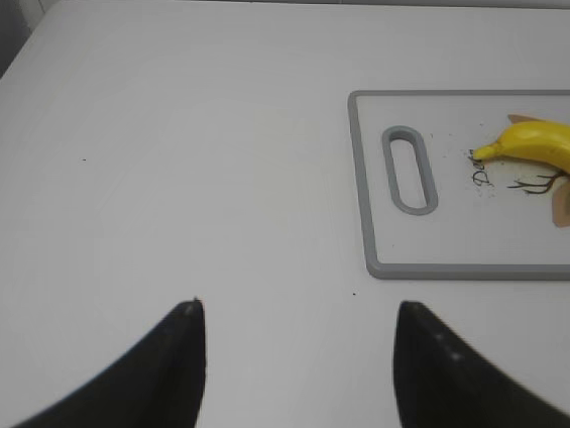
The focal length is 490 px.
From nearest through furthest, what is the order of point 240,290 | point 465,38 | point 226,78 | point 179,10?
1. point 240,290
2. point 226,78
3. point 465,38
4. point 179,10

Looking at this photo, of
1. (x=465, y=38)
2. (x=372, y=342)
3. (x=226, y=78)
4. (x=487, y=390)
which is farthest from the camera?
(x=465, y=38)

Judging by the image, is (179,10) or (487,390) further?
(179,10)

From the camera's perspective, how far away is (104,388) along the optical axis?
81 mm

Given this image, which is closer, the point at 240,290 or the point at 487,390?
the point at 487,390

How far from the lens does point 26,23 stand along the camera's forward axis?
693 mm

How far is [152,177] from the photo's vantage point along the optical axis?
0.46 metres

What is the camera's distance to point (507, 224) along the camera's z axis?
416 millimetres

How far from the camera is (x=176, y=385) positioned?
0.10m

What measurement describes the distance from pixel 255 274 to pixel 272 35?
34.2 centimetres

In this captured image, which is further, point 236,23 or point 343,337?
point 236,23

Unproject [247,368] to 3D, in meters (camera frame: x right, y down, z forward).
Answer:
(-0.026, 0.108, 0.346)

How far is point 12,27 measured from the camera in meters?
0.67

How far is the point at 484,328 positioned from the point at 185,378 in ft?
1.03

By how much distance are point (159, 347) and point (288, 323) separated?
0.28m

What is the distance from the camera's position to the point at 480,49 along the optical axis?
583 mm

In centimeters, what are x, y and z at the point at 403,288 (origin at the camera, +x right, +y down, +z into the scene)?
(9.2, 5.8, 38.5)

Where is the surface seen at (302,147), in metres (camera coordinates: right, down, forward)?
(0.017, -0.065, 0.484)

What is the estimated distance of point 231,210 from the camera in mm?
436

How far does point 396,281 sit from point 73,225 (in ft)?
0.90

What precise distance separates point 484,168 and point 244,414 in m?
0.30

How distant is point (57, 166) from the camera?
0.47 metres

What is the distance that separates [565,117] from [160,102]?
0.42 meters
